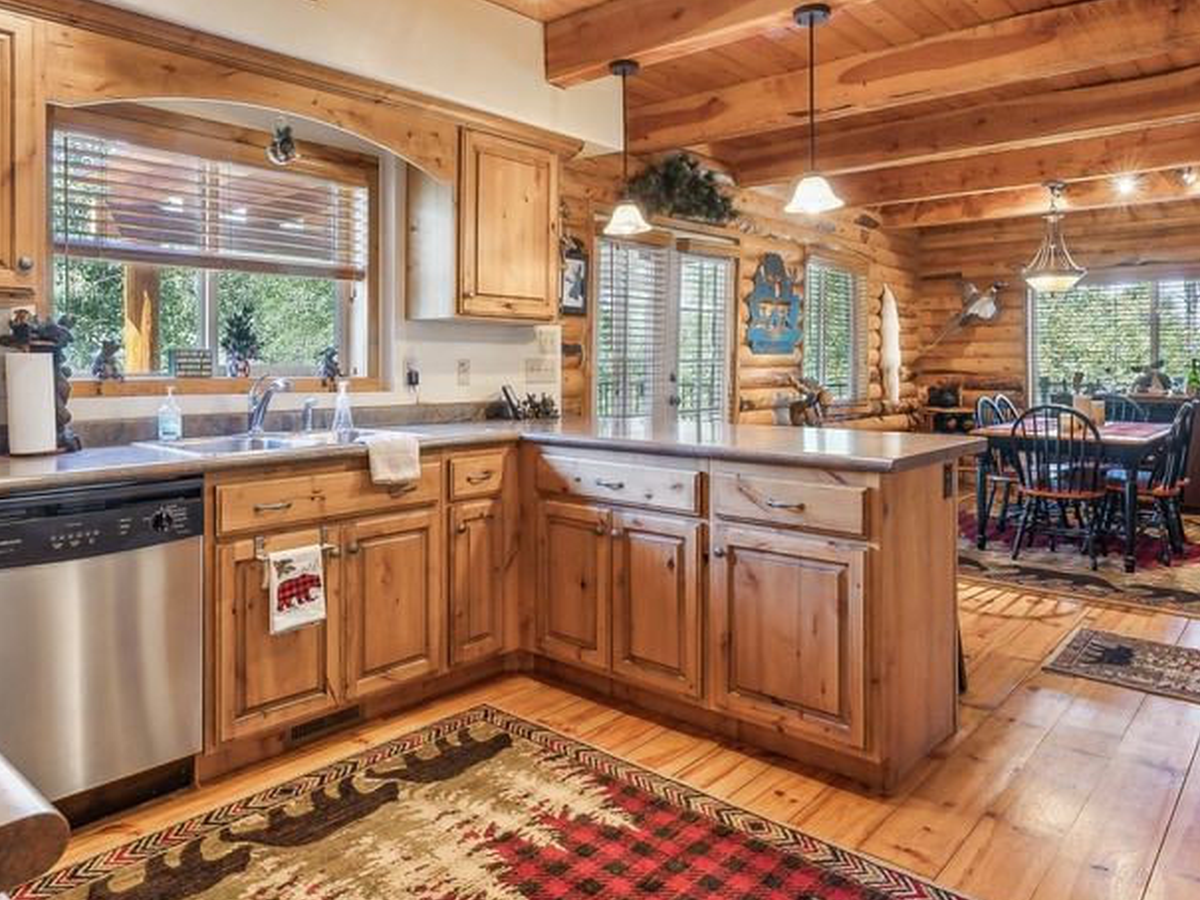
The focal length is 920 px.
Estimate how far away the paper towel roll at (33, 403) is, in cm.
253.3
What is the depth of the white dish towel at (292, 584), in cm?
270.1
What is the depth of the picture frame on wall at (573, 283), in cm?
454.5
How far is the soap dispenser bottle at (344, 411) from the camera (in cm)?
337.9
